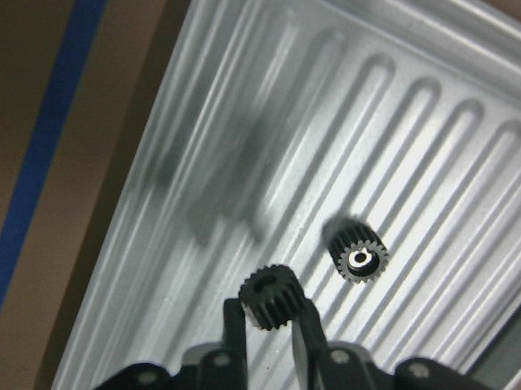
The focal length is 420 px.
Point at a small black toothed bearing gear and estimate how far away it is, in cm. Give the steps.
Location: (360, 255)
Endpoints: (344, 218), (370, 279)
Apparent size = sqrt((370 - 344)^2 + (279 - 218)^2) = 66 px
Physical size ≈ 2.7 cm
Distance from the camera = focal length * physical size / apparent size = 420 * 2.7 / 66 = 17.2 cm
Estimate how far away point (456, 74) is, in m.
0.156
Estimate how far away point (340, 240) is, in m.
0.172
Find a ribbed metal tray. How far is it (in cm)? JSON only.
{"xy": [330, 89], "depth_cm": 15.6}
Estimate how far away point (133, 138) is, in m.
0.161
